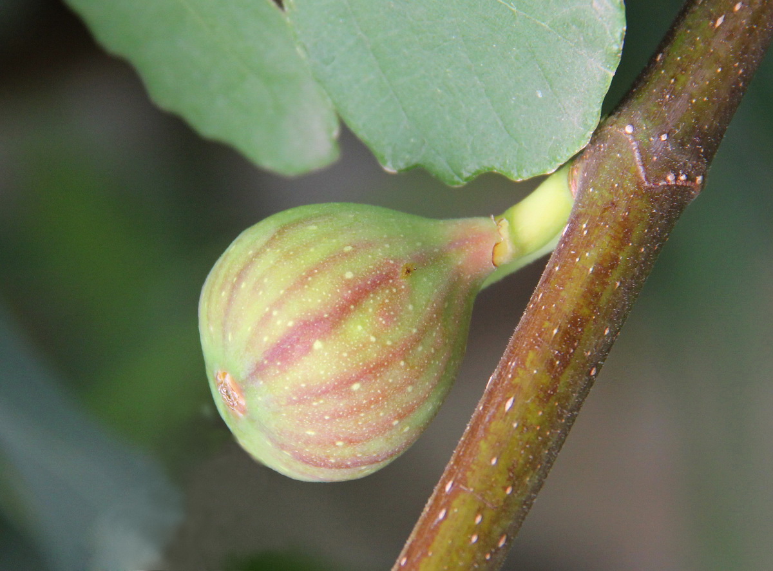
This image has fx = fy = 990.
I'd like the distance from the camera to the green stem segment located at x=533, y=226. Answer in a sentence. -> In camera coordinates, the green stem segment located at x=533, y=226 has a depth of 10.7 centimetres.
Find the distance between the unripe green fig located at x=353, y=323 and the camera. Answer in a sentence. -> The unripe green fig located at x=353, y=323 sits 9.9 centimetres from the camera.
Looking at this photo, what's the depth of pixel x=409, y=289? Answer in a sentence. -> The distance between the lens and pixel x=409, y=289 is 10.2 centimetres.
